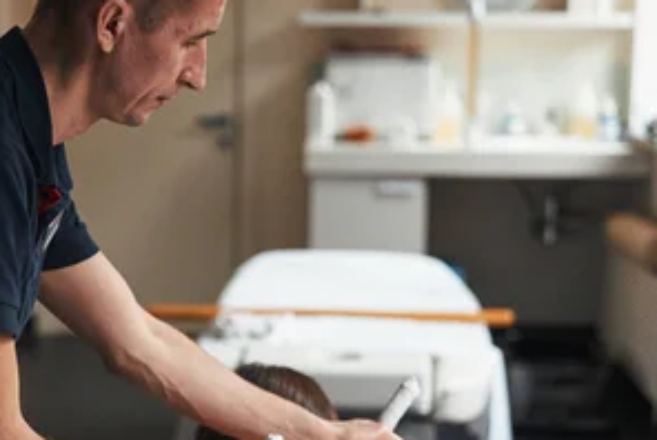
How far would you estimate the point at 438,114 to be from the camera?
572 cm

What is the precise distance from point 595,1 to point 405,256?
1876 millimetres

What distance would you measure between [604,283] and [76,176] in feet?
6.67

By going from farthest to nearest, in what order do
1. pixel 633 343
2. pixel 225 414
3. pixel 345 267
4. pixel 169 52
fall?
pixel 633 343, pixel 345 267, pixel 225 414, pixel 169 52

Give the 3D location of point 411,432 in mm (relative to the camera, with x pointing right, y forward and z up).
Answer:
(161, 2995, -411)

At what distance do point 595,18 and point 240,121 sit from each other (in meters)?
1.34

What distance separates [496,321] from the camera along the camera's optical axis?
345cm

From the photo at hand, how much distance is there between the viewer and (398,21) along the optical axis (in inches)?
220

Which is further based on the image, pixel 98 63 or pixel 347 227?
pixel 347 227

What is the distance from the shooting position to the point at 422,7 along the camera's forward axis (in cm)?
577

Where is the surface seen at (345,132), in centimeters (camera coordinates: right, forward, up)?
(6, 558, 31)

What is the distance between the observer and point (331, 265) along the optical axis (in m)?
4.04

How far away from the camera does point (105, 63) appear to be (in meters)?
1.36

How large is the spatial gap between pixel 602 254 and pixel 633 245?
0.89m

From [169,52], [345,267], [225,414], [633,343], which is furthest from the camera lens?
[633,343]

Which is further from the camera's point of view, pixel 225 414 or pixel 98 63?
pixel 225 414

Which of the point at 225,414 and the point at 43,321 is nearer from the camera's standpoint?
the point at 225,414

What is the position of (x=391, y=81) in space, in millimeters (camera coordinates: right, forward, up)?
(226, 5652, 501)

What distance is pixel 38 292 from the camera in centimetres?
167

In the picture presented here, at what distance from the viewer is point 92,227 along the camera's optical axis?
5833 millimetres

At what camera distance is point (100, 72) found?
1367 millimetres

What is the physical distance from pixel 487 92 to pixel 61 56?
14.9ft

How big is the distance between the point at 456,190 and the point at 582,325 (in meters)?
0.71
